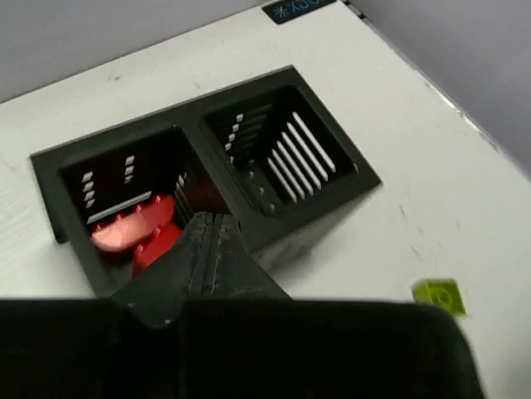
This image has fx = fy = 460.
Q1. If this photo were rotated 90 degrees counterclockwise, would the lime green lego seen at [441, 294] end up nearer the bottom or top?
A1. top

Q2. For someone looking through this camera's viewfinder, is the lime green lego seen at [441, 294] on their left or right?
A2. right

